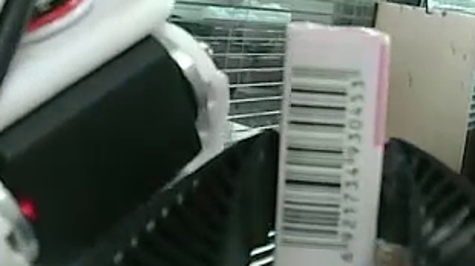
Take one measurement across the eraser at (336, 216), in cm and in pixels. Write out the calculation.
Actual span ≈ 1.8 cm
Endpoints: (275, 212), (377, 219)
Apparent span = √((377 − 275)² + (219 − 212)²) = 102 px
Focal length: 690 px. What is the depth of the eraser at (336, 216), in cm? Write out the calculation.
Depth = focal length × actual span / apparent span = 690 × 1.8 / 102 = 12.2 cm
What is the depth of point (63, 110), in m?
0.11
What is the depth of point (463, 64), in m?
1.37
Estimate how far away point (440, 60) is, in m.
1.32
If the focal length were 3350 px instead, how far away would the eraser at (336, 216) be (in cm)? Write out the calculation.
Depth = focal length × actual span / apparent span = 3350 × 1.8 / 102 = 59.1 cm
